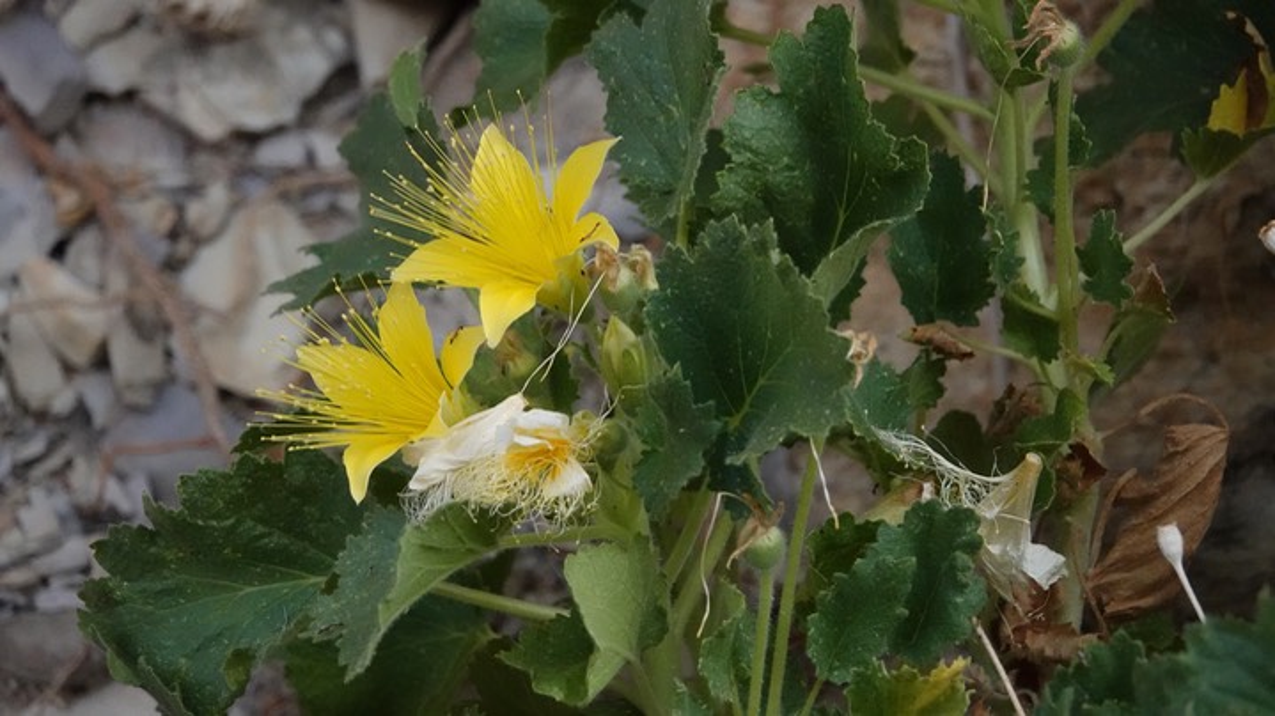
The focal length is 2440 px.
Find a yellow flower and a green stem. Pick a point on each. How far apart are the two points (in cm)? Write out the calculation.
Yellow flower: at (502, 227), depth ≈ 61.1 cm
Green stem: at (1064, 222), depth ≈ 62.6 cm
Offset in the image plane ≈ 14.3 cm
Depth offset = 62.6 - 61.1 = 1.5 cm
Total distance = √(offset in the image plane² + depth offset²) = √(14.3² + 1.5²) = 14.4 cm
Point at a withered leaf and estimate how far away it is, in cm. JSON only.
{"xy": [1157, 507], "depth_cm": 65.8}
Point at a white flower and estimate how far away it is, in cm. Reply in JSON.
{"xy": [502, 463], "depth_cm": 57.3}
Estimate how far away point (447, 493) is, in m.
0.572
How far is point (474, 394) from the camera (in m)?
0.615
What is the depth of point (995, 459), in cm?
66.6
